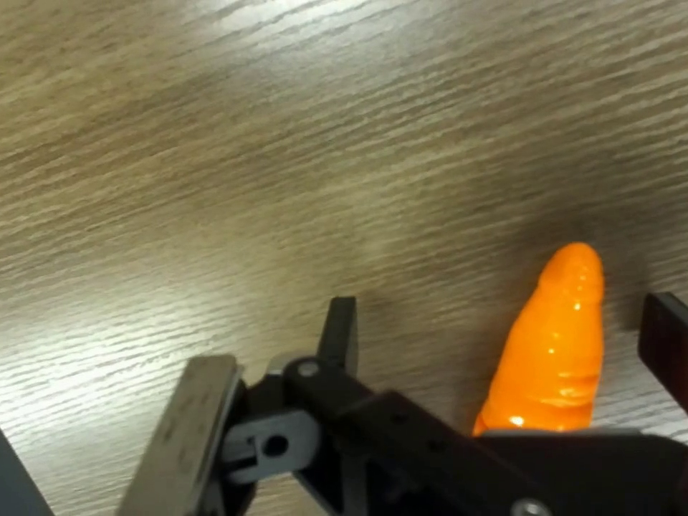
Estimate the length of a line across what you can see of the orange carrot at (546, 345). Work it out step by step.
True size ≈ 2.8 cm
Opposite edges: (509, 331), (602, 366)
Size in the image = √((602 − 509)² + (366 − 331)²) = 99 px
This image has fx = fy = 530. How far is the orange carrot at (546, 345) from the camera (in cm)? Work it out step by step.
Distance from the camera = focal length × true size ÷ size in the image = 530 × 2.8 ÷ 99 = 15.0 cm
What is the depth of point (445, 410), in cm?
18.8
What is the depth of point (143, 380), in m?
0.200
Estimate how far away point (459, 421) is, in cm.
18.8
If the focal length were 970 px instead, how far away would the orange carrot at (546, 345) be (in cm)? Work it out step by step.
Distance from the camera = focal length × true size ÷ size in the image = 970 × 2.8 ÷ 99 = 27.4 cm
